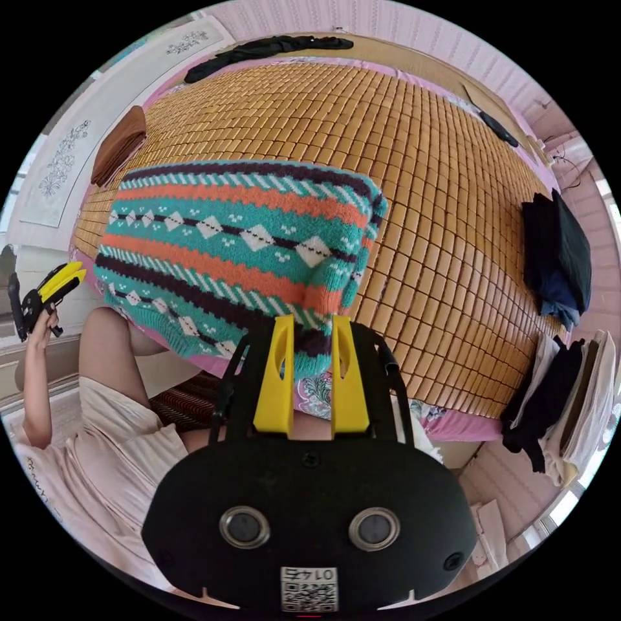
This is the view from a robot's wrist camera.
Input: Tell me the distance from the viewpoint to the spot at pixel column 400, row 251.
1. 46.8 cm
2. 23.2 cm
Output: 2
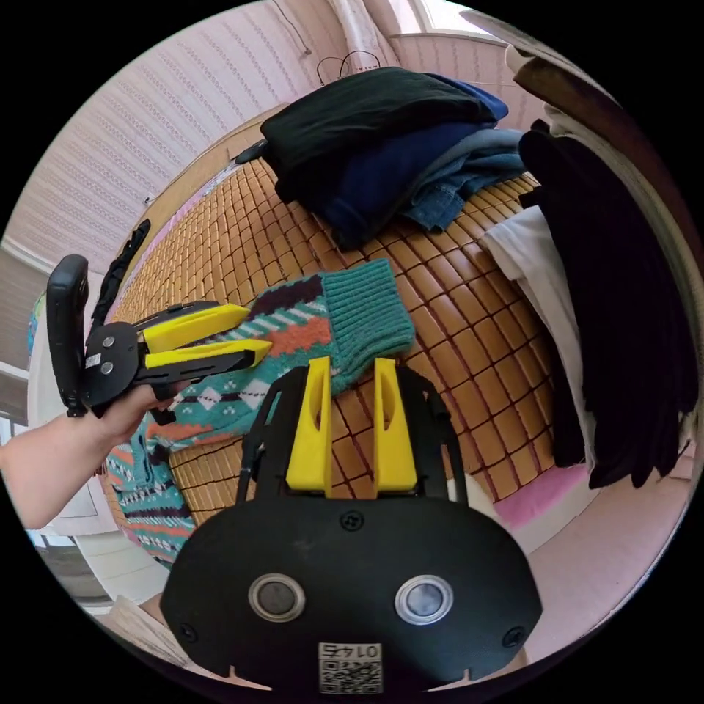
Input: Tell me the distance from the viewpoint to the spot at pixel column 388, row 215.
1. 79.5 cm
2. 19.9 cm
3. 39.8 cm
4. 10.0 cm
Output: 2
